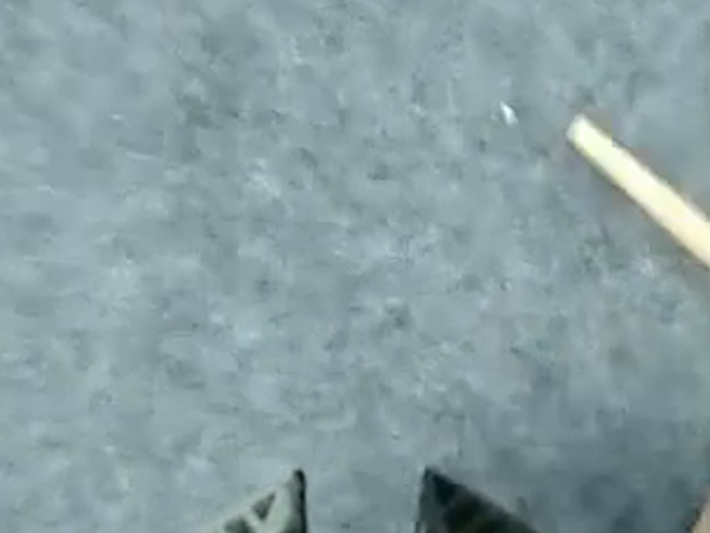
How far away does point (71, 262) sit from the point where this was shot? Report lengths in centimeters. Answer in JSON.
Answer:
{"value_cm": 17.5}
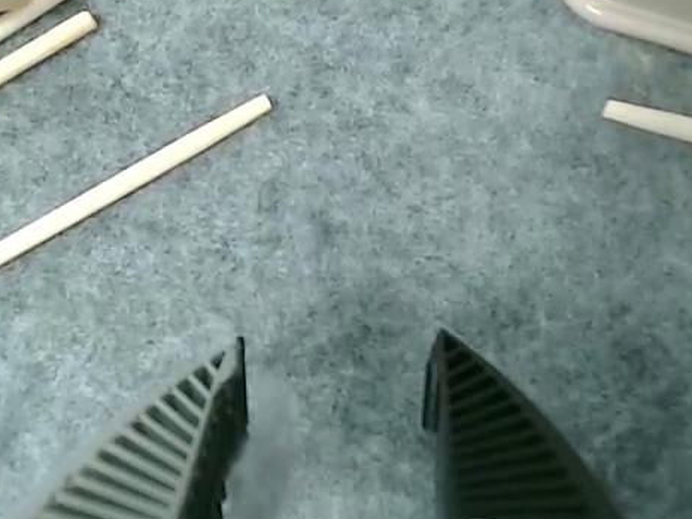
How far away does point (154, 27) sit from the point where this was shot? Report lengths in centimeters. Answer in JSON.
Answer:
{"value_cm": 17.0}
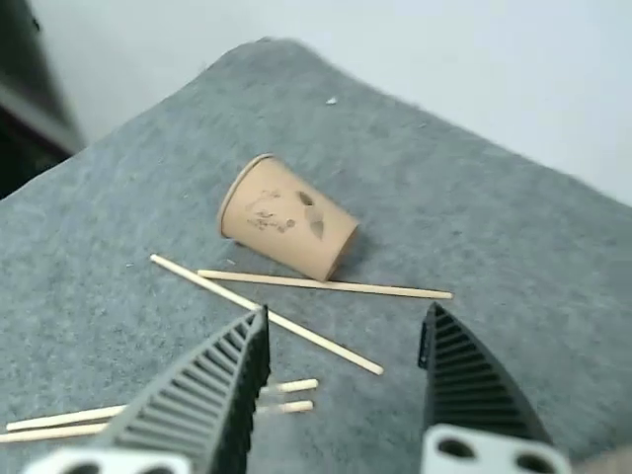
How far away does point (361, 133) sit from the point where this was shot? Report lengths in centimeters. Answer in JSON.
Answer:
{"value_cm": 38.9}
